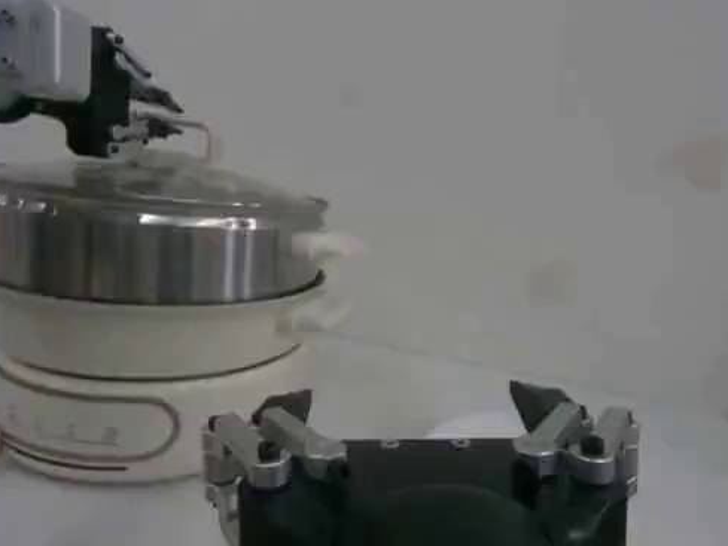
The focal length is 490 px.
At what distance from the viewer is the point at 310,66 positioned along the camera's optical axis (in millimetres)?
701

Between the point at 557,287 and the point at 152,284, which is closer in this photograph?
the point at 152,284

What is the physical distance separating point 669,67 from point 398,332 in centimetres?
48.1

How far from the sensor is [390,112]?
0.676 metres

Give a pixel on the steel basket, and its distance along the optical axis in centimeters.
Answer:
[121,256], 33.6 centimeters

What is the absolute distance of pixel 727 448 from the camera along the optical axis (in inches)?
21.21

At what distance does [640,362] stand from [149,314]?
0.596m

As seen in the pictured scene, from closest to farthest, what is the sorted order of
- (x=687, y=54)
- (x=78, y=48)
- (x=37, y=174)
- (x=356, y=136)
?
(x=78, y=48) < (x=37, y=174) < (x=687, y=54) < (x=356, y=136)

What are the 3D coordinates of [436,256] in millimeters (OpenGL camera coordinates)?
(103, 22, -686)

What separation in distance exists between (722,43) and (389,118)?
0.404 meters

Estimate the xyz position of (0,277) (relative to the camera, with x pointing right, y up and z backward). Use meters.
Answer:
(-0.247, -0.003, -0.347)

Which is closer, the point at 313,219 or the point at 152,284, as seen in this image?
the point at 152,284

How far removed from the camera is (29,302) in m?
0.342

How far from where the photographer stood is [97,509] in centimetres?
35.9

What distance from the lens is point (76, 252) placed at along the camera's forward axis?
33.3 cm

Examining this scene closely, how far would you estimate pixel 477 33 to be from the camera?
623 millimetres

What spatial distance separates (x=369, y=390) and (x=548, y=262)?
0.948 ft

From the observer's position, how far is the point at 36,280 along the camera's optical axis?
13.33 inches
